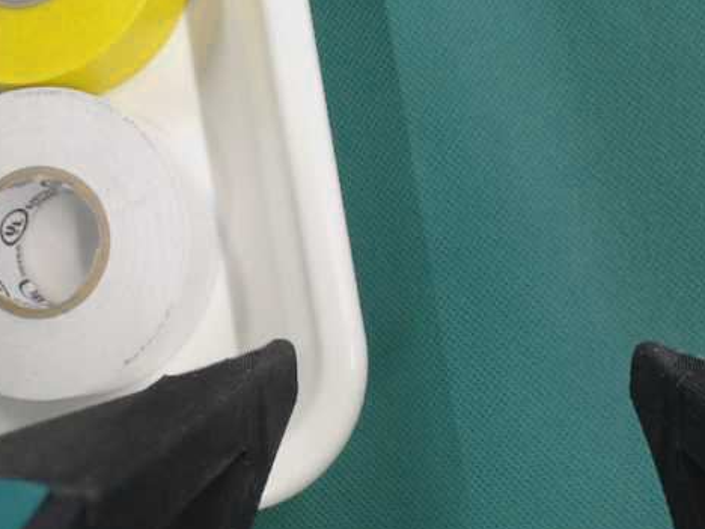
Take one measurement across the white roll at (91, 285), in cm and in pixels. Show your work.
Actual size ≈ 7.0 cm
Edges: (91, 97), (91, 394)
Apparent size = 394 - 97 = 297 px
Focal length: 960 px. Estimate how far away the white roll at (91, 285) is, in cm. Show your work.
Distance = focal length × actual size / apparent size = 960 × 7.0 / 297 = 22.6 cm
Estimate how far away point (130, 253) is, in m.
0.225
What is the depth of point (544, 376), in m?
0.229
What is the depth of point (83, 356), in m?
0.225
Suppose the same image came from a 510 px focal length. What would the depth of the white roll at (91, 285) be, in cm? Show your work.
Distance = focal length × actual size / apparent size = 510 × 7.0 / 297 = 12.0 cm
